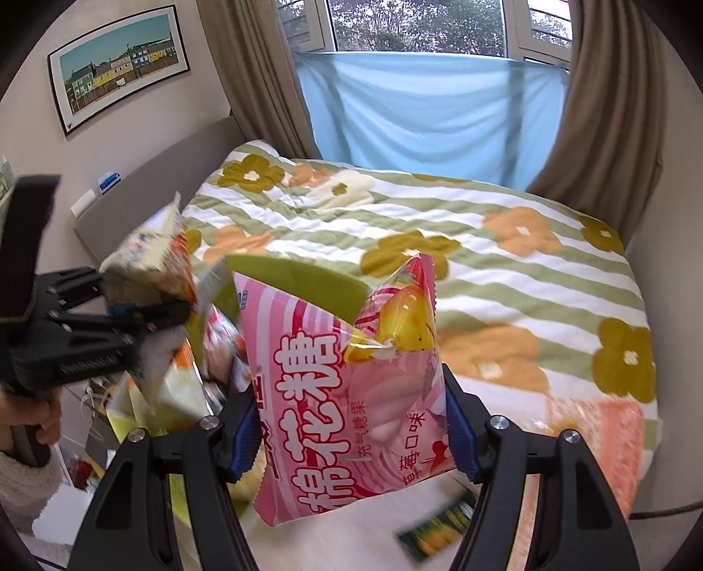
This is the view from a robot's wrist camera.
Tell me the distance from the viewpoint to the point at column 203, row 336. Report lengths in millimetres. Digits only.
356
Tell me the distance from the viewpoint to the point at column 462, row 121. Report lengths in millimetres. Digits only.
990
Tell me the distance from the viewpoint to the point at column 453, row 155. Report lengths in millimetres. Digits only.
1145
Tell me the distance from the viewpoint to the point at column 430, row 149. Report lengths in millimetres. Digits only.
1173
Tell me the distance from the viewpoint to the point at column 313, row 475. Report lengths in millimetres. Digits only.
77
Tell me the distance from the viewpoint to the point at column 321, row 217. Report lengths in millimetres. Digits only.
953
